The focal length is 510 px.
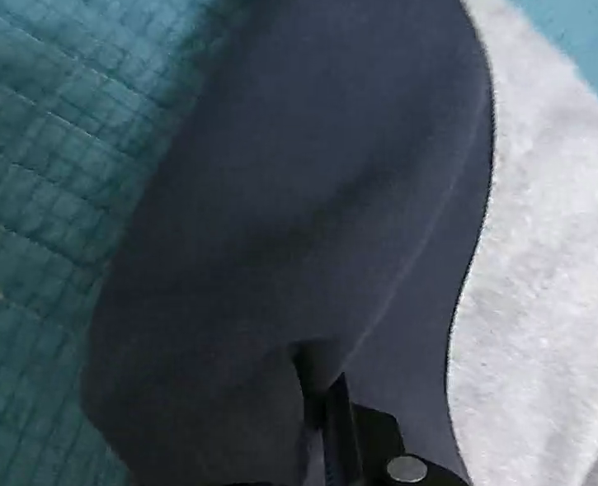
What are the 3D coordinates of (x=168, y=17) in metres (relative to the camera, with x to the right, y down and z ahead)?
(-0.048, -0.083, 0.169)

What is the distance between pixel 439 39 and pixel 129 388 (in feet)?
0.489

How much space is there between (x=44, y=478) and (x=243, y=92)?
139 millimetres

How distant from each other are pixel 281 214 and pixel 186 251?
1.10 inches

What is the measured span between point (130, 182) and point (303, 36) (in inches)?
2.87

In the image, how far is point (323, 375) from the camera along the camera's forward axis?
0.125 m

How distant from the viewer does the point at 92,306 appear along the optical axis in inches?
5.97

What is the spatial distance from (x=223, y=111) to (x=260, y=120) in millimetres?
11

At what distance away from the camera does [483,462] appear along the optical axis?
20.4 centimetres

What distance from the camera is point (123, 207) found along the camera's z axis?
158 millimetres

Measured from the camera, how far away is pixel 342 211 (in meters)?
0.140

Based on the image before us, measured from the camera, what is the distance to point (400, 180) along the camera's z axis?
146 mm

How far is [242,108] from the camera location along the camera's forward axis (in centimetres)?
14.3

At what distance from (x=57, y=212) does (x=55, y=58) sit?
2.09 inches

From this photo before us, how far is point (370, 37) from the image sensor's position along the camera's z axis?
0.503 ft

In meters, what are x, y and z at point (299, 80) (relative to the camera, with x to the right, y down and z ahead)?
(0.000, -0.048, 0.146)

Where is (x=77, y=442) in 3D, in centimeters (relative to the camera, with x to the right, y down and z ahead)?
(-7.3, 6.5, 14.5)

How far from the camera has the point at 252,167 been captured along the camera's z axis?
0.140 meters
